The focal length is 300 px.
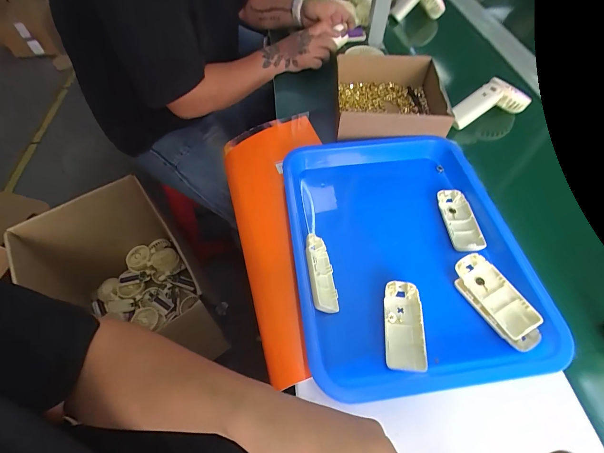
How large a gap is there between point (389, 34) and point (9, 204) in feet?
5.67

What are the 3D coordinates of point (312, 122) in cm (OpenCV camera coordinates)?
(2.1, -21.2, 62.3)

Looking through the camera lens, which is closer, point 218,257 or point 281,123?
point 281,123

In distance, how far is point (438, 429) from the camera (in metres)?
0.36

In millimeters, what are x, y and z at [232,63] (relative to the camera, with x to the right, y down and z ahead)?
(-145, -338, 633)

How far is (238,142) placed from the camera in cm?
60.4

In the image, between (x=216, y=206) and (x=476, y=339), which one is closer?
(x=476, y=339)

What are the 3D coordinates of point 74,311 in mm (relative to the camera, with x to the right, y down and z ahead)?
(-229, 85, 306)

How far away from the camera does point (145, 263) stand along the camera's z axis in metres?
1.11

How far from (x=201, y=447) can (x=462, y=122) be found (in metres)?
0.69

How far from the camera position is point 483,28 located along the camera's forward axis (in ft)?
3.99

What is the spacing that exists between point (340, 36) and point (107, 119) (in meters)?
0.61

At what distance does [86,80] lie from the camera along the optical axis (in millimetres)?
684

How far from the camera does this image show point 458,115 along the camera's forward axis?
60.2cm

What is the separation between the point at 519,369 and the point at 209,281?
3.082ft

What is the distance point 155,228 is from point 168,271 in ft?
0.56

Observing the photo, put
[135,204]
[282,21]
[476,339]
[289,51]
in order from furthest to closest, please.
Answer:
1. [135,204]
2. [282,21]
3. [289,51]
4. [476,339]

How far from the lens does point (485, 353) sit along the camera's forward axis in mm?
366

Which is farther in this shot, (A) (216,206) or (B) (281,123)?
(A) (216,206)

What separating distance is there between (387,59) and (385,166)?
244 mm

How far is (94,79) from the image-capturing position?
0.68 m

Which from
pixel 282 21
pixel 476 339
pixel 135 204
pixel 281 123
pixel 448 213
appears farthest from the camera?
pixel 135 204

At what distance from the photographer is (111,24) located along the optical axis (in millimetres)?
496
